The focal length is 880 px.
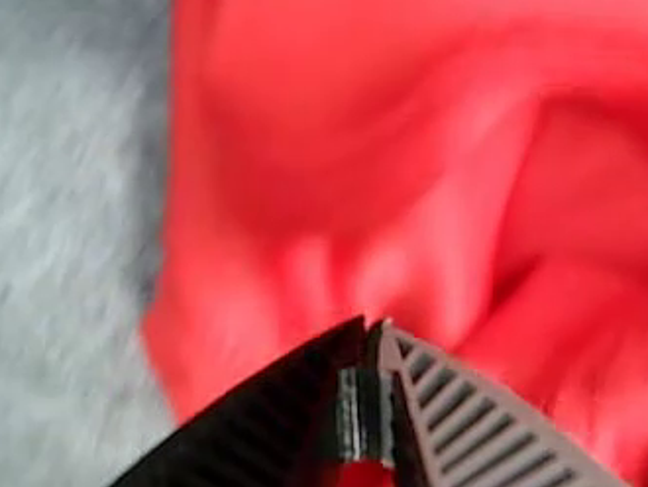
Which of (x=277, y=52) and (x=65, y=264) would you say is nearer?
(x=277, y=52)

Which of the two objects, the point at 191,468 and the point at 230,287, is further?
the point at 230,287

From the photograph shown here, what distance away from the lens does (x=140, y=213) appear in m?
0.146

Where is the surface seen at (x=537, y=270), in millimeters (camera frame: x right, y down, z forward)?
(31, 4, 128)

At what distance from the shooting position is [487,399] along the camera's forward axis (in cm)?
10.1

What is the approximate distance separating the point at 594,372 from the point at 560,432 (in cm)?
3.9

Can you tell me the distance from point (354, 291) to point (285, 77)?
3.3 cm

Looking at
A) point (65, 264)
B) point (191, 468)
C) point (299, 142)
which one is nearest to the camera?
point (191, 468)

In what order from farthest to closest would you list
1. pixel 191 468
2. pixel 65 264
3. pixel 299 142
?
pixel 65 264, pixel 299 142, pixel 191 468

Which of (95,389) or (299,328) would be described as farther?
(95,389)

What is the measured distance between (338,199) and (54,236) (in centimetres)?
5.5

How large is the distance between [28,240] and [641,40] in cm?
10.2

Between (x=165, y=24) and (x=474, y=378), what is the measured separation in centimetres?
6.6

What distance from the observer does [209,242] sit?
0.132 m

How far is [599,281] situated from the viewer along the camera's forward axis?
0.128 meters

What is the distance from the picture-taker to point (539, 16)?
0.103m

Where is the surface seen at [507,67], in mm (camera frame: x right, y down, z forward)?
(23, -22, 109)

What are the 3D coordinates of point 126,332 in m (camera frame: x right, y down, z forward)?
(-0.034, 0.015, 0.160)

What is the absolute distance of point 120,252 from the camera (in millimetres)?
151

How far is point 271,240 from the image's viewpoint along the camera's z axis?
0.128m

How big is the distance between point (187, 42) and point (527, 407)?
6.8cm

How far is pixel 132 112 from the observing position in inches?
5.38

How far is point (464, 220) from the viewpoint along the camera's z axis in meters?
0.121
